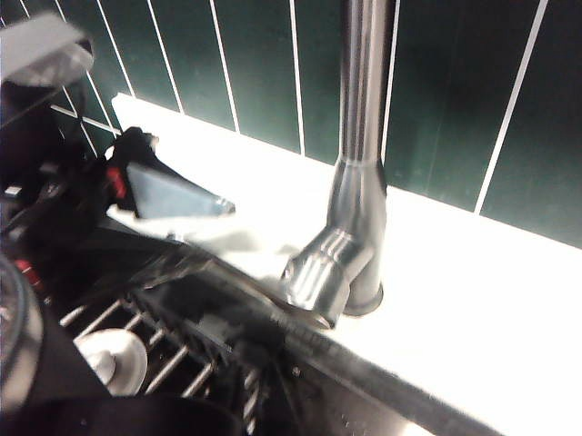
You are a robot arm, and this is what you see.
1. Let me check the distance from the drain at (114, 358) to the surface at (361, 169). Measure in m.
roughly 0.282 m
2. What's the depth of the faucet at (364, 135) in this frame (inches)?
It's 8.5 in away.
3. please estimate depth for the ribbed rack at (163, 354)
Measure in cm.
I'd say 38.0 cm.
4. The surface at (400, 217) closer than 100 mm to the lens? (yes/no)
no
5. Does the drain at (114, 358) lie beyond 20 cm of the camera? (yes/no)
yes
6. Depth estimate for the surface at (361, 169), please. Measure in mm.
Roughly 232 mm.
